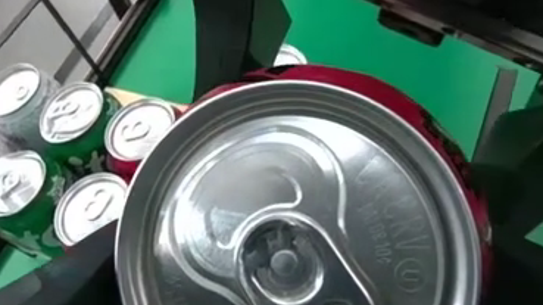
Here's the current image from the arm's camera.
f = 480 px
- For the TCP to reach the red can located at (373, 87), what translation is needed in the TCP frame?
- Right: 0.8 cm, then up: 3.9 cm, then back: 2.3 cm
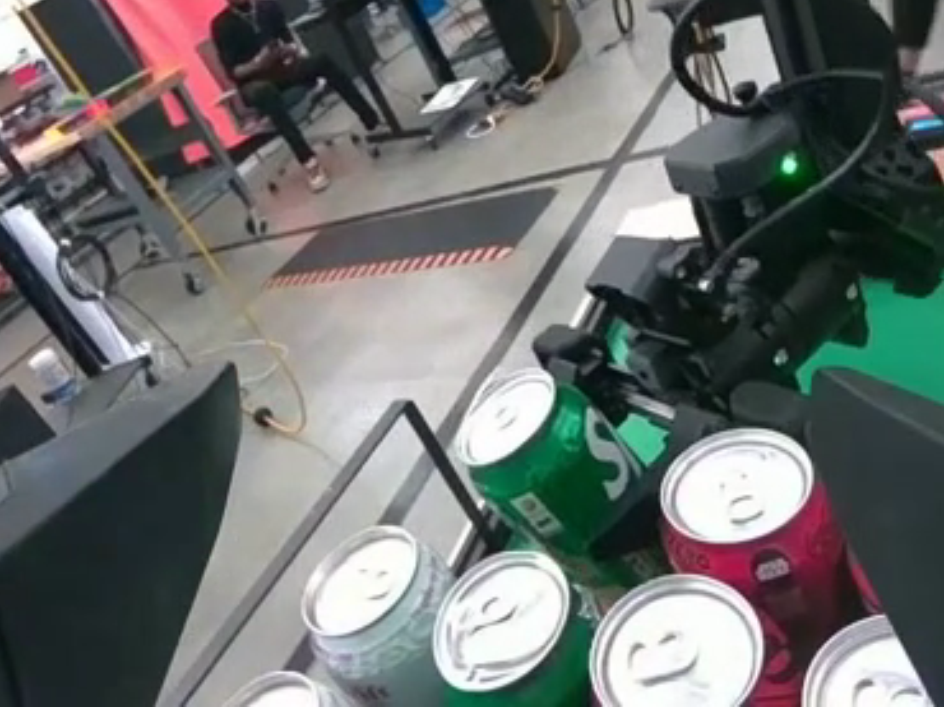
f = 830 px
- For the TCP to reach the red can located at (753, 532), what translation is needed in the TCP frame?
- Right: 9.0 cm, then down: 12.5 cm, then forward: 13.0 cm
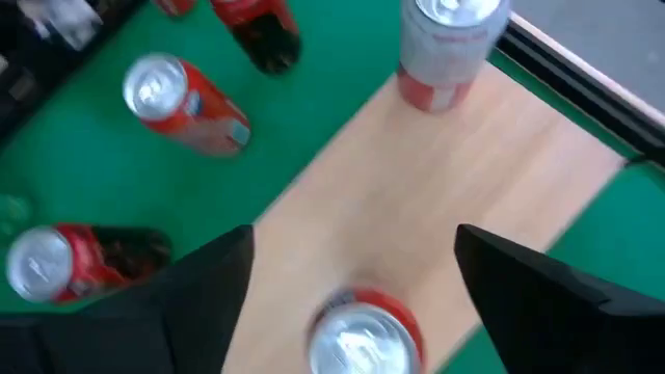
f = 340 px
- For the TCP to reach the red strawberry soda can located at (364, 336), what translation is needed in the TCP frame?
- Right: 1.0 cm, then down: 10.1 cm, then forward: 6.4 cm
